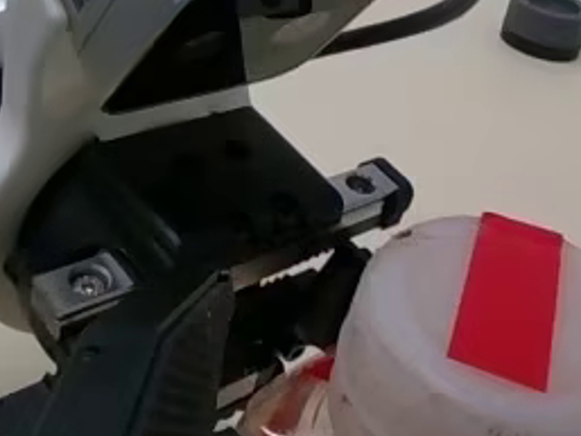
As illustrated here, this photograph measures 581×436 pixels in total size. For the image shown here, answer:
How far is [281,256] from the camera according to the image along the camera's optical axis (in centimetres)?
16.9

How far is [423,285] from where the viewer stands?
0.118 meters

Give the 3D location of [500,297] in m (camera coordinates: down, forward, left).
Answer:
(0.010, 0.115, -0.028)

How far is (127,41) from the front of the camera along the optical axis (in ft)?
0.436

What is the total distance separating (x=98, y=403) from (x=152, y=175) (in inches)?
3.93

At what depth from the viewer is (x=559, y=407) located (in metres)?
0.103

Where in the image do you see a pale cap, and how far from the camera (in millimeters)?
[496, 351], 108 millimeters

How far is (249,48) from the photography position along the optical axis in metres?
0.163

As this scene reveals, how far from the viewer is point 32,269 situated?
0.565ft

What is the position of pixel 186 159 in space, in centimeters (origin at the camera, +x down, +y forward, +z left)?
(-1.1, 17.5, 2.0)

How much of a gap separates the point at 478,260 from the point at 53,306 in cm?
7.3

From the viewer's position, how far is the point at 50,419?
71 millimetres

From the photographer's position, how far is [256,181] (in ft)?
0.577
